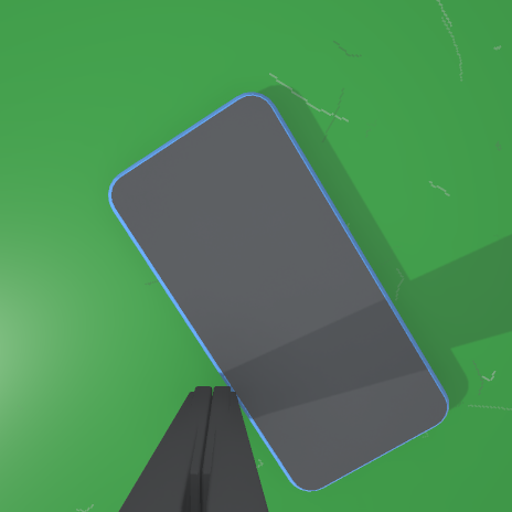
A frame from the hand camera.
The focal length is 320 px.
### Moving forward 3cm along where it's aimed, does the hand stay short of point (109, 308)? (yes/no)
no

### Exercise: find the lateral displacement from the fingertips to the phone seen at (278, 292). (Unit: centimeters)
right 2.7cm

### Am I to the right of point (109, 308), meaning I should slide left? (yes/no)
yes

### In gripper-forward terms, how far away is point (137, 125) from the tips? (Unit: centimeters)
~1.3cm

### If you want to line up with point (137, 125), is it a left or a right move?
left

